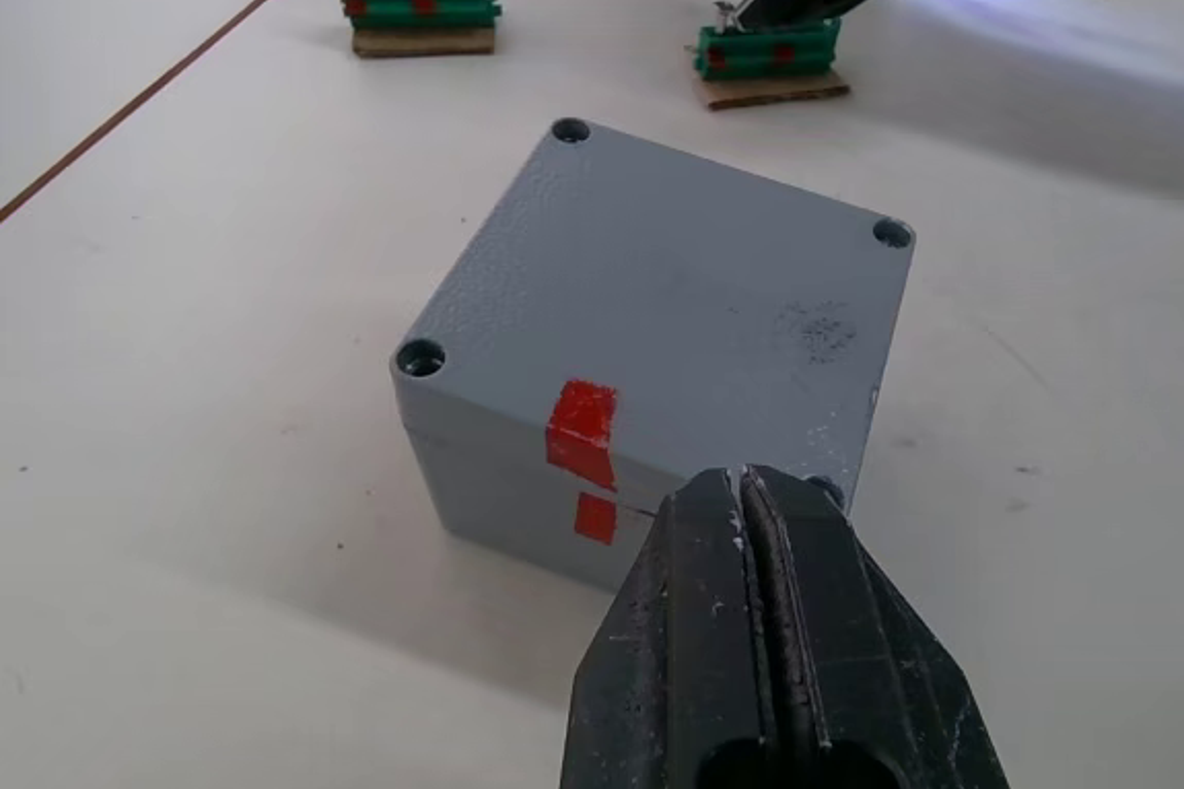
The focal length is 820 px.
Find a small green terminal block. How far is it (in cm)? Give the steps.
Position in the image: (804, 50)
Opposite edges: (696, 54), (834, 47)
Size in pixels = √((834 - 696)² + (54 - 47)²) = 138 px
Physical size ≈ 4.6 cm
Depth = focal length · physical size / size in pixels = 820 · 4.6 / 138 = 27.3 cm
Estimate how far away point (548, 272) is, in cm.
14.2
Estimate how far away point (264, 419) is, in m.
0.180
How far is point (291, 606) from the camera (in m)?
0.159
